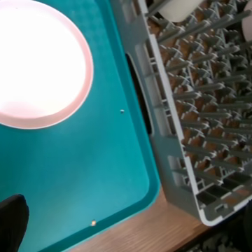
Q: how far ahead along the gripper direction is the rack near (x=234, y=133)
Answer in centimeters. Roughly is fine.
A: Close to 35 centimeters.
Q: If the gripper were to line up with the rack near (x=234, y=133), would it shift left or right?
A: Right, that's it.
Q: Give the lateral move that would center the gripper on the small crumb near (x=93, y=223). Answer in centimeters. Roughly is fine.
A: Roughly 8 centimeters left.
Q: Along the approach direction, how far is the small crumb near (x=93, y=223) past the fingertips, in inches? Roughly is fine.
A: 8 inches ahead.
